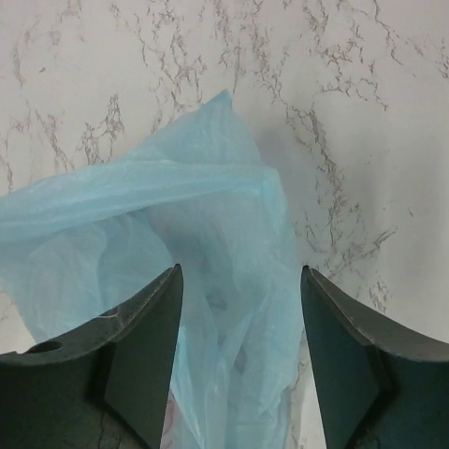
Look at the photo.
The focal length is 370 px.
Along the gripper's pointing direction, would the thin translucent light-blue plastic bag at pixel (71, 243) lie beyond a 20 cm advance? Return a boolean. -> false
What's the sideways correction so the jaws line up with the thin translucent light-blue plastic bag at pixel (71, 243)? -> 12.5 cm left
